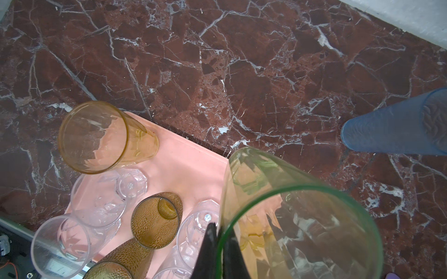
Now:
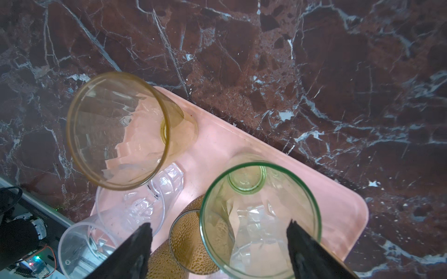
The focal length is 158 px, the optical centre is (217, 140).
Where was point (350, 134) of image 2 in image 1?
[267, 140]
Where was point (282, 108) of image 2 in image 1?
[220, 124]
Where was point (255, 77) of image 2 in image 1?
[201, 104]
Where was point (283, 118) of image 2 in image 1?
[221, 132]
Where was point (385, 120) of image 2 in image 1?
[287, 130]
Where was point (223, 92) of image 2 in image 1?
[178, 115]
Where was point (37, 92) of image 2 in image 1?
[16, 118]
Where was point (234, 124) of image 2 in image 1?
[186, 137]
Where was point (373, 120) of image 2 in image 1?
[279, 130]
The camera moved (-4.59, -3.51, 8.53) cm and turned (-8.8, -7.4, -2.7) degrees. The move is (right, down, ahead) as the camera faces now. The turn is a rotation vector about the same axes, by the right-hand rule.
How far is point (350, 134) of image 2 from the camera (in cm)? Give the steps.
Same point in image 1: (267, 140)
Lens distortion: small
Without the rotation = (267, 140) rotated by (8.8, 7.4, 2.7) degrees = (292, 118)
Shift in x = 292 - 350 = -58 px
Pixels from centre = 292 - 217 = 75 px
Depth = (focal length · move right - pixels from centre · move ahead) / shift = (158 · (-4.59) - 75 · 8.53) / (-58) = (-725.22 - 639.75) / (-58) = -1364.97 / (-58) = 23.5 cm
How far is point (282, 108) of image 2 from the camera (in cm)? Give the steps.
Same point in image 1: (220, 124)
Lens distortion: small
Without the rotation = (220, 124) rotated by (8.8, 7.4, 2.7) degrees = (242, 99)
Shift in x = 242 - 282 = -40 px
Pixels from centre = 242 - 217 = 25 px
Depth = (focal length · move right - pixels from centre · move ahead) / shift = (158 · (-4.59) - 25 · 8.53) / (-40) = (-725.22 - 213.25) / (-40) = -938.47 / (-40) = 23.5 cm
